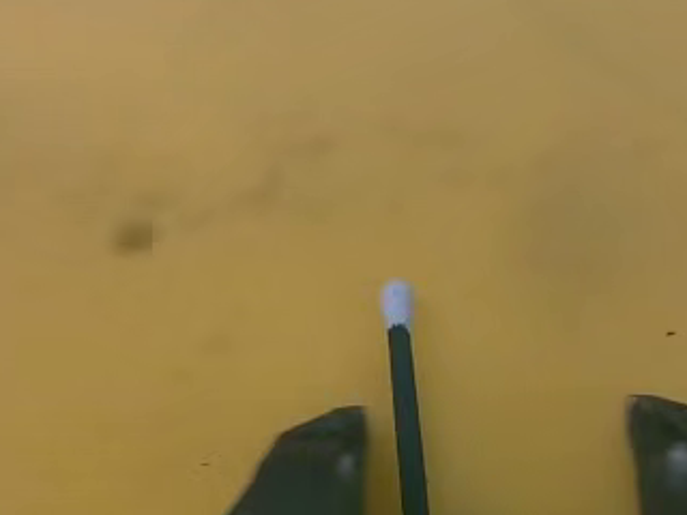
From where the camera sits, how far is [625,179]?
138 mm

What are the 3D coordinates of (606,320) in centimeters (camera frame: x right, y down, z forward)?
(3.8, 0.9, 11.9)

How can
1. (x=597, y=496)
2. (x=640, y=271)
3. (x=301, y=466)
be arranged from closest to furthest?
(x=301, y=466)
(x=597, y=496)
(x=640, y=271)

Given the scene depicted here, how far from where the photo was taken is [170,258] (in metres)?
0.14

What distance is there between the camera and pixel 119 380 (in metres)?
0.12

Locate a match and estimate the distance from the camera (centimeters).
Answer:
[406,423], 10.8 centimeters

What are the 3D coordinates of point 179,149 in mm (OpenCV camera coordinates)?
(-28, -19, 153)

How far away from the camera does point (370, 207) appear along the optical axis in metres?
0.14

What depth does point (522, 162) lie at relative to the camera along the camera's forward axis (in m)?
0.14

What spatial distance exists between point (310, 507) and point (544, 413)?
0.154 ft

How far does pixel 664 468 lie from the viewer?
0.08 metres

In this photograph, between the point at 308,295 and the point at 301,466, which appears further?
the point at 308,295

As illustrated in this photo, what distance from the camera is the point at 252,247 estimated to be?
0.443 ft

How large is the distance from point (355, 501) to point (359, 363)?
0.125 feet

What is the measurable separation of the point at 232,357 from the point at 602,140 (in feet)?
0.24

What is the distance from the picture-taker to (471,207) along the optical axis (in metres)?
0.14

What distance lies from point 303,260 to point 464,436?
0.04m
